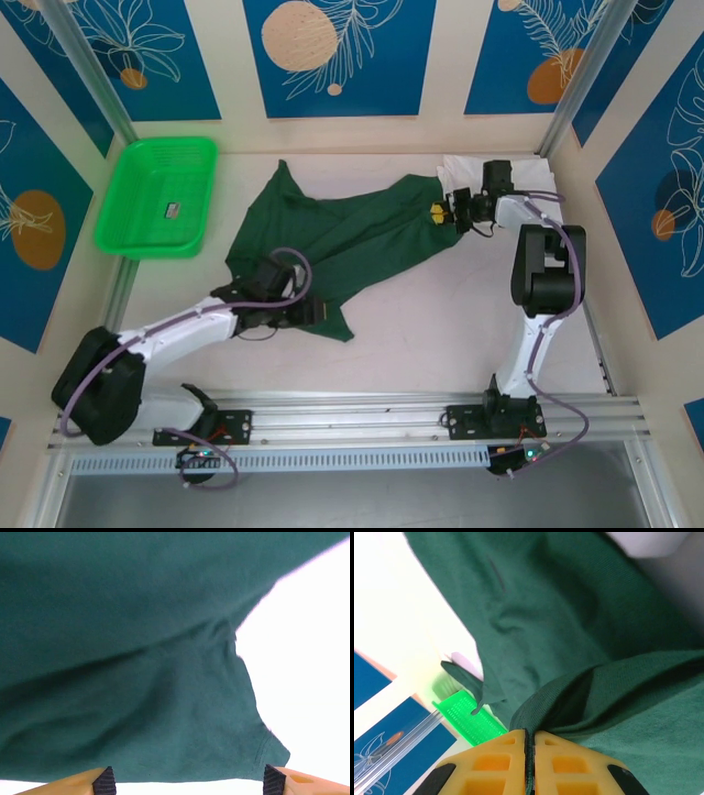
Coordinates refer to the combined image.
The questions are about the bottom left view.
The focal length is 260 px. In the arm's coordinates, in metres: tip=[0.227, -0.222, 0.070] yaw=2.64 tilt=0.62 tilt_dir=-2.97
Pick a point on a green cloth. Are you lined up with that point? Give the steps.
Green cloth: pixel (138, 673)
Where the gripper would land, going straight down: (141, 744)
Gap right in the picture ≈ 0.000 m
Gap up in the picture ≈ 0.039 m
Picture right, in the arm's axes = (cos(yaw), sin(yaw)) = (cos(2.64), sin(2.64)) = (-0.877, 0.481)
Picture up, in the arm's axes = (-sin(yaw), cos(yaw)) = (-0.481, -0.877)
Move = gap right × picture right + gap up × picture up = 0.000 × (-0.877, 0.481) + 0.039 × (-0.481, -0.877) = (-0.019, -0.034) m
New position = tip + move = (0.227, -0.222) + (-0.019, -0.034) = (0.208, -0.256) m
Length of the move = √((-0.019)² + (-0.034)²) = 0.039 m
Lined up (within 0.02 m)? 0.039 ≥ 0.02, so no
